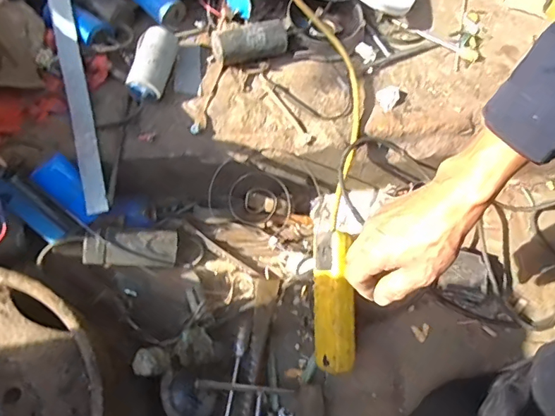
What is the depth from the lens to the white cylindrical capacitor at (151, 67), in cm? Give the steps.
Edge pixels: (163, 27), (141, 99)
Real size across the line of sight ~ 11.0 cm
Size in the image = sqrt((163 - 141)**2 + (99 - 27)**2) = 75 px
Focal length ~ 470 px
Depth = focal length * real size / size in the image = 470 * 11.0 / 75 = 68.9 cm
